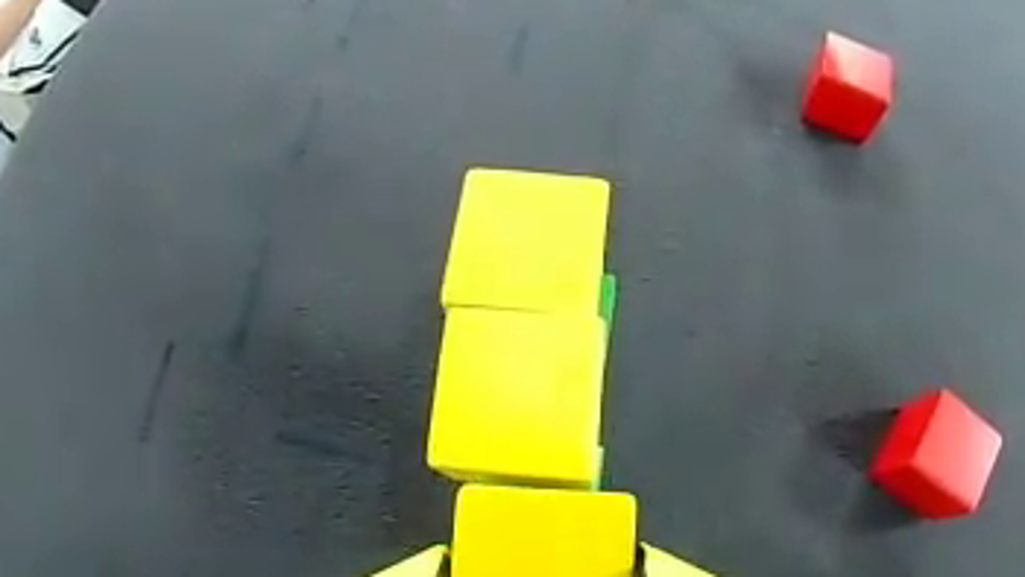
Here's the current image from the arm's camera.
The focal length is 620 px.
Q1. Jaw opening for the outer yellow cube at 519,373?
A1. About 30 mm.

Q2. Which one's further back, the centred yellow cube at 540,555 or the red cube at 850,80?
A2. I think the red cube.

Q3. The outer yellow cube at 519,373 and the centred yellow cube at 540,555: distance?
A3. ~33 mm

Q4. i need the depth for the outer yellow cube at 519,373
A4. 113 mm or so.

